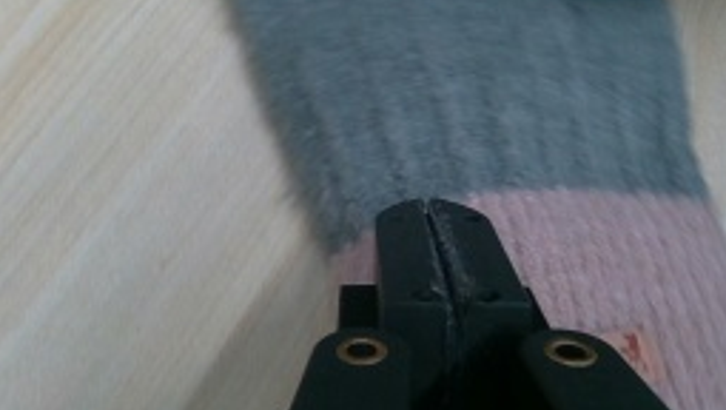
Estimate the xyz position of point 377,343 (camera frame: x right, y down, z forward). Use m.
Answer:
(0.002, 0.016, 0.071)

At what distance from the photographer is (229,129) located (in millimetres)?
136

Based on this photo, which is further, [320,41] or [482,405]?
[320,41]

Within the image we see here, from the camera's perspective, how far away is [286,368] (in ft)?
0.39

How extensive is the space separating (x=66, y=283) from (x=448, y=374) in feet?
0.26

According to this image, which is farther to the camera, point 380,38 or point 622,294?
point 380,38

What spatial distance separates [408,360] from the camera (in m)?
0.07

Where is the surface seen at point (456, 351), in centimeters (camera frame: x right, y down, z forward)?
(1.2, 1.8, 7.6)

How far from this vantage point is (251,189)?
13.1 cm

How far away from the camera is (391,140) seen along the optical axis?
0.12 metres

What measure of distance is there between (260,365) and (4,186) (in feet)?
0.21

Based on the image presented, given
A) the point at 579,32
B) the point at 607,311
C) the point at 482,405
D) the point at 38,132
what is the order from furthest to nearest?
1. the point at 579,32
2. the point at 38,132
3. the point at 607,311
4. the point at 482,405

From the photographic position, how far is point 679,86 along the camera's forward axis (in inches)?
6.02

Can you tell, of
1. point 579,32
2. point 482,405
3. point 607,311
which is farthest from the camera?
point 579,32

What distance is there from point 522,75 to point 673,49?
46 mm

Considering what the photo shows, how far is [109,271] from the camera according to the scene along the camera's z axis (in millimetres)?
121

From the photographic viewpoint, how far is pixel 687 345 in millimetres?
109

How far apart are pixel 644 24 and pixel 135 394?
147 millimetres

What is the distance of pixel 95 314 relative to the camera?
11.7 cm

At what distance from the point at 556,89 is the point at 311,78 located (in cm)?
5.7

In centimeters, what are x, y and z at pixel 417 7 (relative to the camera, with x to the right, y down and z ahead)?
(1.3, -4.8, 14.8)

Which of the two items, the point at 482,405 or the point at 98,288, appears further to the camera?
the point at 98,288

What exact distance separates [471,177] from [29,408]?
91mm
